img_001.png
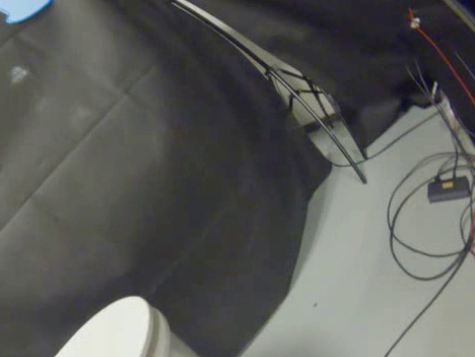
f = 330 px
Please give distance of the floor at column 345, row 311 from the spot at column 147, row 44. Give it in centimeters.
73.5
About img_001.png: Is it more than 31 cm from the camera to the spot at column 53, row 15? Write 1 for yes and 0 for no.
1
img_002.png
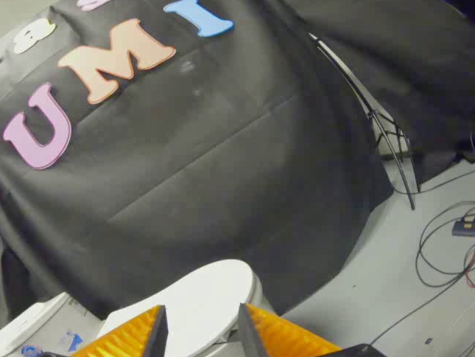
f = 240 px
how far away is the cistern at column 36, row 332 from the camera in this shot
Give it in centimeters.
22.7
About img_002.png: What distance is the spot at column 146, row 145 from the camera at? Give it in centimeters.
62.8
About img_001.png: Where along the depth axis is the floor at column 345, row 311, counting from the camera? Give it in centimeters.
49.5
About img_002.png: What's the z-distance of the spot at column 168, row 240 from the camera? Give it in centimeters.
63.1
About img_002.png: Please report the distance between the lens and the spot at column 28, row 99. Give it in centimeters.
56.2
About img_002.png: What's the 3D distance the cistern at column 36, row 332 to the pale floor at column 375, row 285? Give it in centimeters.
77.8
